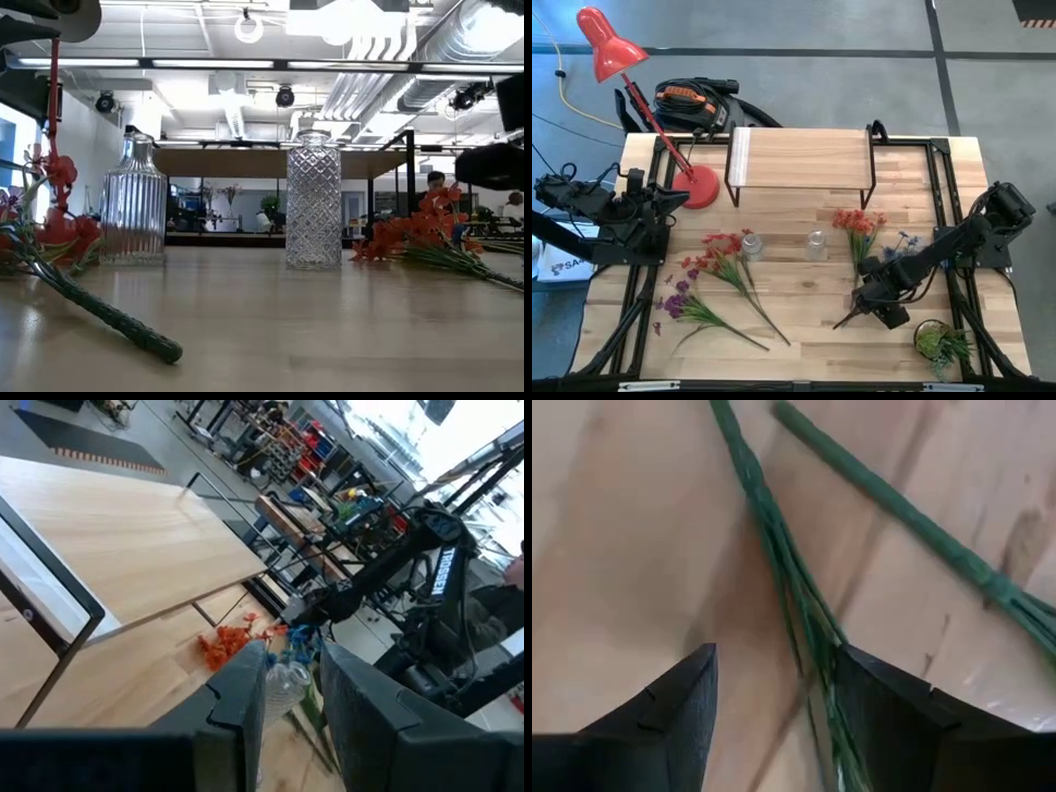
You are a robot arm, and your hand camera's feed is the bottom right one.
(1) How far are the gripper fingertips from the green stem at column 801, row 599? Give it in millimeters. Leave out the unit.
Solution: 19
